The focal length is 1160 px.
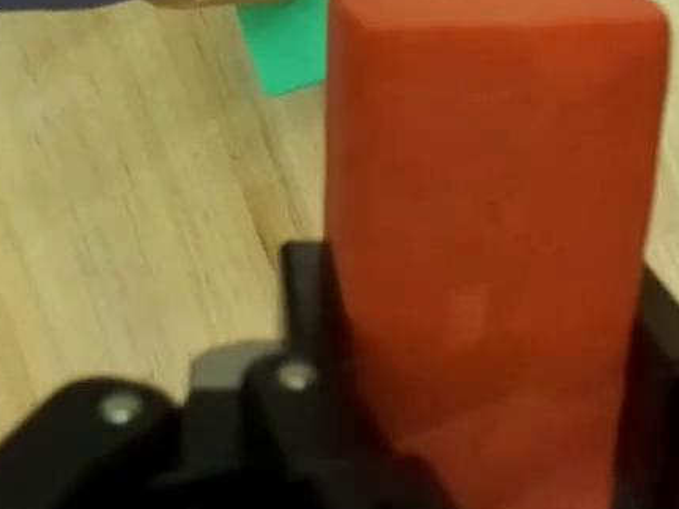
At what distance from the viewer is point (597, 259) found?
146 mm

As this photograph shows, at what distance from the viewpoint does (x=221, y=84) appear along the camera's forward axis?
1.497 feet

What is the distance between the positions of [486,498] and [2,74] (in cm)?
38.1

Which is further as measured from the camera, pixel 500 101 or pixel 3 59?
pixel 3 59

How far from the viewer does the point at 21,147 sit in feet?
1.604

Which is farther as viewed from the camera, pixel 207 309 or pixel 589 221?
pixel 207 309

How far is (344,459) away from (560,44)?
5.7cm

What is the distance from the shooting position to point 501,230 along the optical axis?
5.65 inches

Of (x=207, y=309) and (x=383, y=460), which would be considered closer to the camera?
(x=383, y=460)

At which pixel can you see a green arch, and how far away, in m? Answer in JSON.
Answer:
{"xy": [300, 44], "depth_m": 0.363}

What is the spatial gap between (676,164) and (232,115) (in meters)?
0.168

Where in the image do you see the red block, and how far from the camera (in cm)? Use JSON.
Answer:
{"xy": [492, 226], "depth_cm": 14.3}

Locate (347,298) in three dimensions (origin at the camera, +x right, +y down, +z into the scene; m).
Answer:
(0.001, 0.005, 0.143)

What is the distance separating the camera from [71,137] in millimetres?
481

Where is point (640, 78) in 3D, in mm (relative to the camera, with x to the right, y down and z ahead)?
(35, -21, 136)

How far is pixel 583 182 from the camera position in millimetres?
142

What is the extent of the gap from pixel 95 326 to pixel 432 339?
1.212ft

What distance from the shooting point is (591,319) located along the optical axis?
0.149 metres

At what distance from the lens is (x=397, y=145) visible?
13.8 cm
